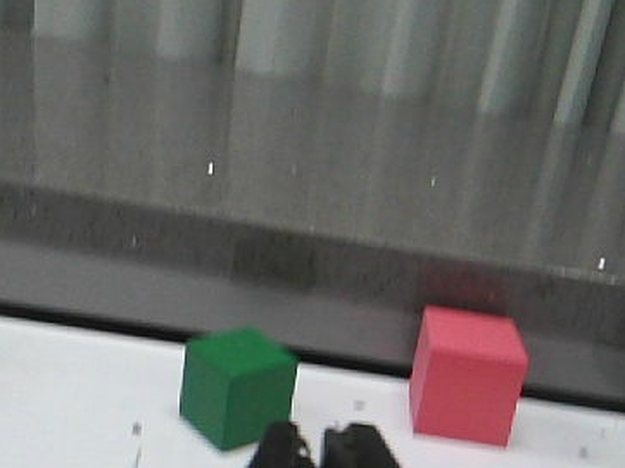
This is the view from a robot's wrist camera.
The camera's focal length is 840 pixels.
If the green cube at (239,373) and the pink cube at (470,356) swapped places, which one would move rightward in the picture, the green cube at (239,373) or the pink cube at (470,356)?
(1) the pink cube
(2) the green cube
(2) the green cube
From the camera's view, is the claim 'the pink cube at (470,356) is not left of the green cube at (239,373)' mistaken?
(1) no
(2) yes
(1) no
